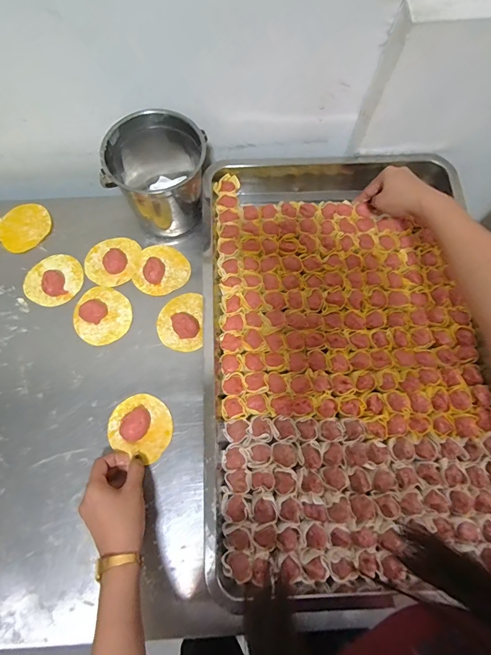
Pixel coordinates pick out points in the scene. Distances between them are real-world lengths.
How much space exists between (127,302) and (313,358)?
278mm

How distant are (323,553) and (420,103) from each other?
57.6cm

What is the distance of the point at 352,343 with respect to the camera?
1.666 feet

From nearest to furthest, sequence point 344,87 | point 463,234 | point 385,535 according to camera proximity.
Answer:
point 463,234
point 385,535
point 344,87

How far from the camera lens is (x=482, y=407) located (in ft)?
1.589

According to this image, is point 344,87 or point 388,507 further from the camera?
point 344,87

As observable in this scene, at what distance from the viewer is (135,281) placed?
555 mm

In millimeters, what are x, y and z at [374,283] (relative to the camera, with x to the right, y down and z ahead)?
(181, -62, 535)

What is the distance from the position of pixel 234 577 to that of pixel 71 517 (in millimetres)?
200

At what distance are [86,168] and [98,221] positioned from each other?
9.7cm

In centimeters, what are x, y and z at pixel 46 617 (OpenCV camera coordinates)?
(-22.6, 32.9, 43.2)

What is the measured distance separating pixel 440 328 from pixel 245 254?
0.283 meters

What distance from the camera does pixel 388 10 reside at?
41.9 cm

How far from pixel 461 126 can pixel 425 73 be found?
127 mm

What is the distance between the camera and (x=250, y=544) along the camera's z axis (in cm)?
43.8

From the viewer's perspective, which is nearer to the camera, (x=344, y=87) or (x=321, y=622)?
(x=321, y=622)

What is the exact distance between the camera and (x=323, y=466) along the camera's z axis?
1.533ft

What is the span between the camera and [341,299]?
523mm

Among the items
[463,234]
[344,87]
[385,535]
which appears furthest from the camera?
[344,87]

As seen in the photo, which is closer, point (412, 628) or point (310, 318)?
point (412, 628)

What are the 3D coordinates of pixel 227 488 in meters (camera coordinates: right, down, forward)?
(-0.022, 0.191, 0.453)

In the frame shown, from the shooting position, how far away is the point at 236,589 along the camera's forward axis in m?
0.424

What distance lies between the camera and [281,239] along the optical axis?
21.58 inches
